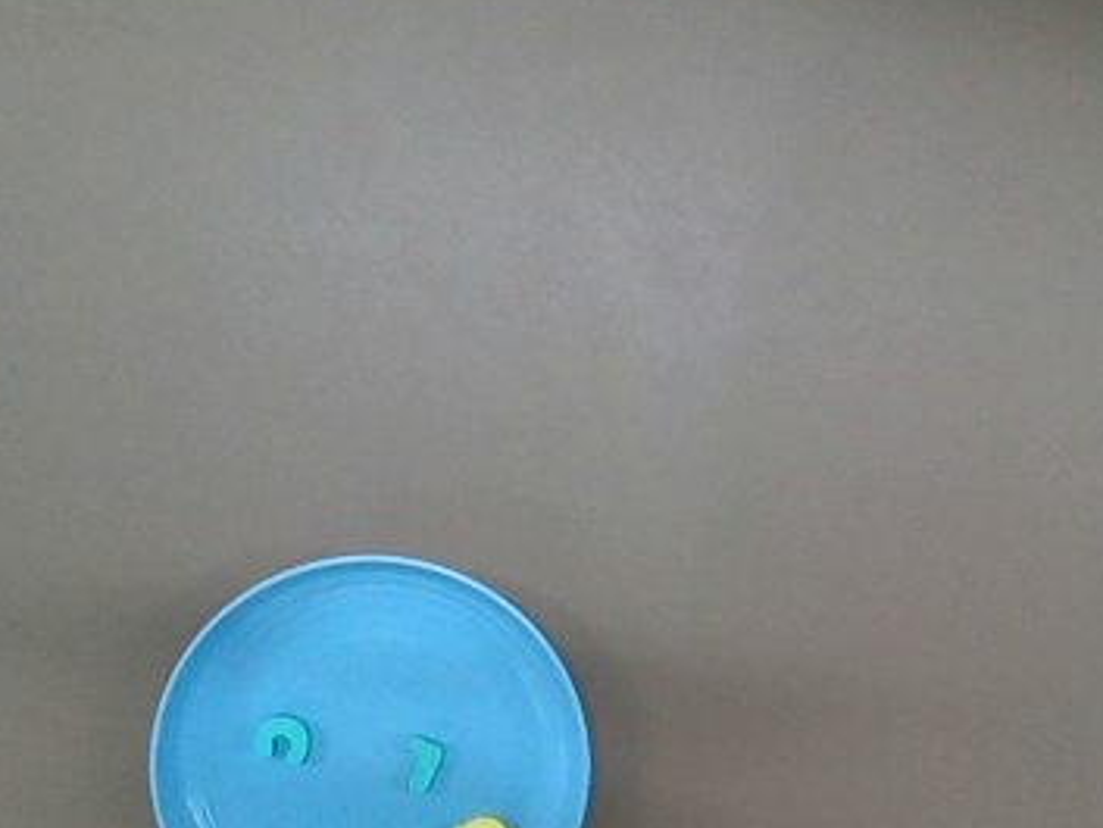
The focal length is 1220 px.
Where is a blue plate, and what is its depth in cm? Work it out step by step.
Pixel: (367, 707)
Edge pixels: (151, 767), (588, 767)
Span in pixels = 588 - 151 = 437 px
True span: about 19.8 cm
Depth = focal length * true span / span in pixels = 1220 * 19.8 / 437 = 55.3 cm
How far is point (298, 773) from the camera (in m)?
0.570
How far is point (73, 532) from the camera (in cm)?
55.4
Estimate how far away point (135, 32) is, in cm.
53.6
